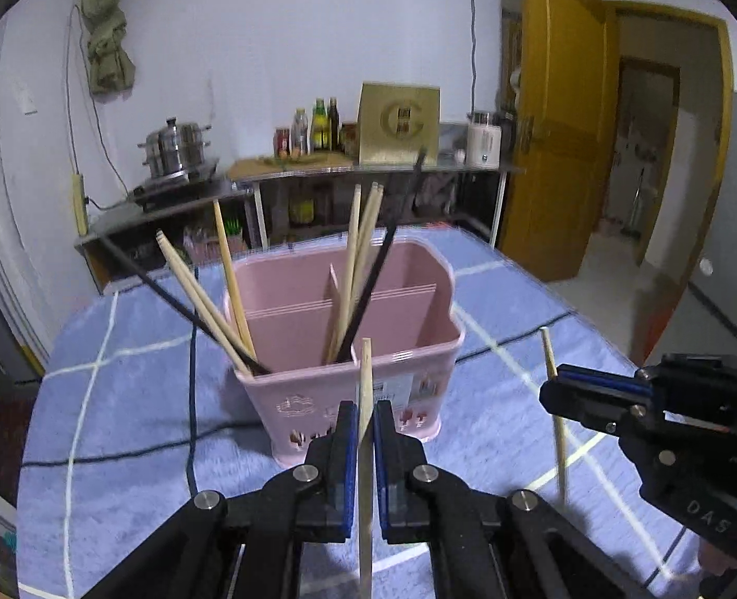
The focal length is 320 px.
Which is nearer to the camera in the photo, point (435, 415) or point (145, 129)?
point (435, 415)

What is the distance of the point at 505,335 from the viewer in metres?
0.36

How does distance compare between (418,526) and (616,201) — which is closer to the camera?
(418,526)

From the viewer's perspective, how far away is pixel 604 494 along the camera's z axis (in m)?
0.19

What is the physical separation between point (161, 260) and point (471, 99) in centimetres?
168.3

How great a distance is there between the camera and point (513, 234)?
147.9 centimetres

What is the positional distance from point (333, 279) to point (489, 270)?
0.33 m

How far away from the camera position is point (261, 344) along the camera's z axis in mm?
212

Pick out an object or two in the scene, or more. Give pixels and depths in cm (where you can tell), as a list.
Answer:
- blue checked tabletop [126, 380]: 29.3 cm
- pale chopstick [365, 380]

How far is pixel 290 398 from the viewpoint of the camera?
0.19 m

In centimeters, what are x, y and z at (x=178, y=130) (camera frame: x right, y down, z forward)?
(-69.6, -64.5, 91.6)

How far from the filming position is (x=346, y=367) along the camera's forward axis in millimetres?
183

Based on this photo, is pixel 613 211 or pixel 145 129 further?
pixel 613 211

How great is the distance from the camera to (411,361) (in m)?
0.19

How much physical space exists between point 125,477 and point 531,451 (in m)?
0.37

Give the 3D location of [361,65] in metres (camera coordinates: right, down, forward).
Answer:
(-0.031, -1.105, 1.214)

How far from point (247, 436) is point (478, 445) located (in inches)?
8.01

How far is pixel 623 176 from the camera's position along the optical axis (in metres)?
2.55
